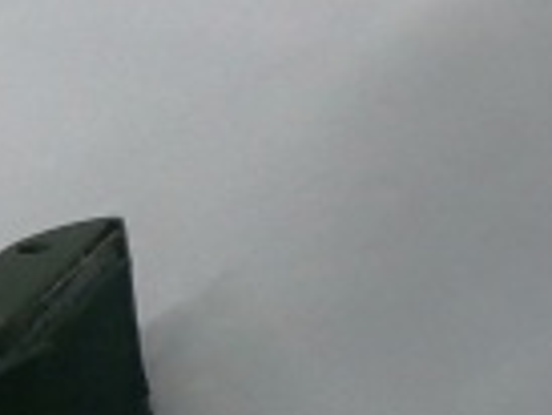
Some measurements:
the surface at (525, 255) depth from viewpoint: 108 millimeters.
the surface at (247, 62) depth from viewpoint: 129 millimeters.
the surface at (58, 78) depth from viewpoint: 132 millimeters.
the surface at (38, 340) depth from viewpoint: 77 millimeters.
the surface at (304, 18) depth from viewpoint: 132 millimeters.
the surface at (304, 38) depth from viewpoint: 130 millimeters.
